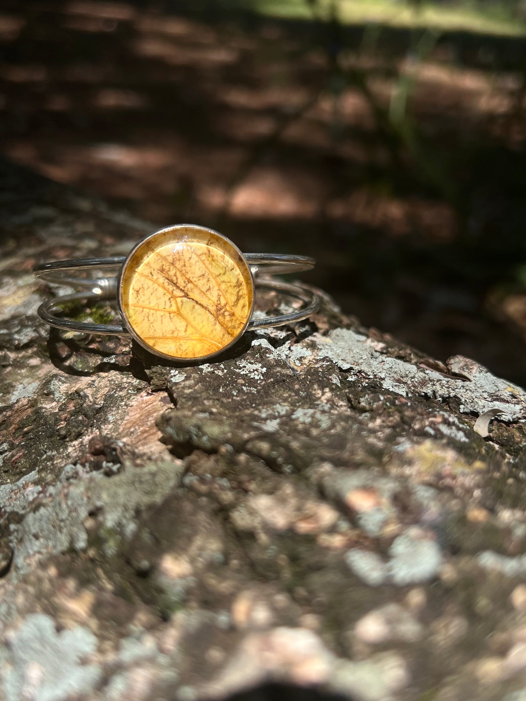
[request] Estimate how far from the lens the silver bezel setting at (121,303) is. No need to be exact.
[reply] That's 15 cm.
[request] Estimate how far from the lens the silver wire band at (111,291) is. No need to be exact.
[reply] That's 19 cm.
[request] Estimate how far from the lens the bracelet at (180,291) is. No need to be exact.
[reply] That's 16 cm.
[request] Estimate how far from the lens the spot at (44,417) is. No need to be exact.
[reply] That's 15 cm.
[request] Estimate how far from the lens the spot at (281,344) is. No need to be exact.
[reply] That's 16 cm.
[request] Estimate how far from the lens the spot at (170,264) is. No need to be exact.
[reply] That's 16 cm.
